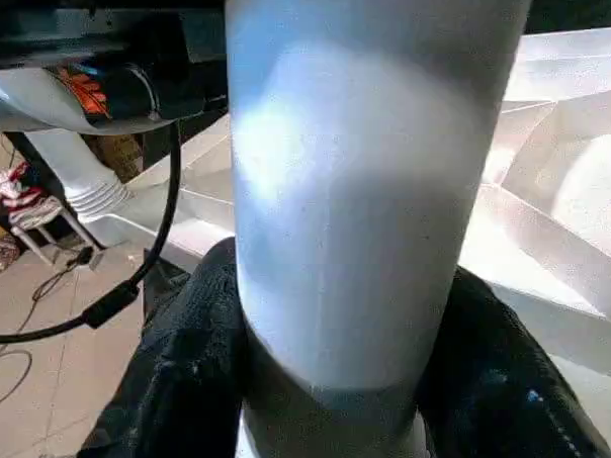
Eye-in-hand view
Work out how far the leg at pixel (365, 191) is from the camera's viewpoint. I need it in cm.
5.2
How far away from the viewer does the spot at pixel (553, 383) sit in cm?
6.2
